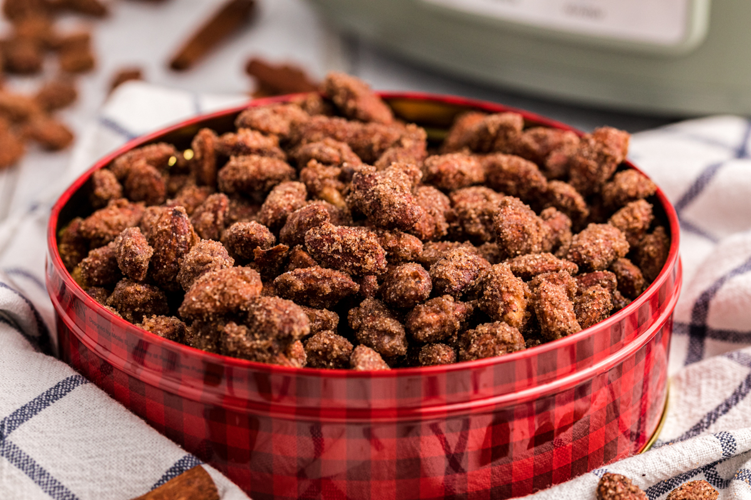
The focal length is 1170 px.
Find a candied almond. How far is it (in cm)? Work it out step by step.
Position in the image: (221, 293)
Edges: (178, 311), (260, 277)
Span in pixels = sqrt((260 - 178)**2 + (311 - 277)**2) = 89 px
Actual span ~ 2.5 cm
Distance from the camera = focal length * actual span / span in pixels = 1170 * 2.5 / 89 = 32.9 cm
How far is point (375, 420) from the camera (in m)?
0.32
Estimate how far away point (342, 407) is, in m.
0.32
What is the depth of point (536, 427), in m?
0.33
